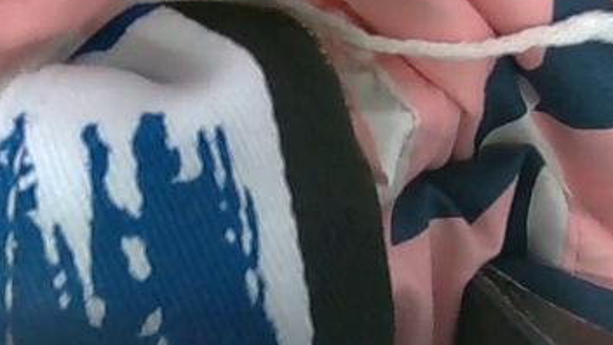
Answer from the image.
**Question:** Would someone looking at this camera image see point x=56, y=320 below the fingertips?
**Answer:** Yes

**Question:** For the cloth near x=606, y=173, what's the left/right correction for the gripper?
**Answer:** Right: 5 centimeters

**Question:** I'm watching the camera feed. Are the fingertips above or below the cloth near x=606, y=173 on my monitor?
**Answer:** Below

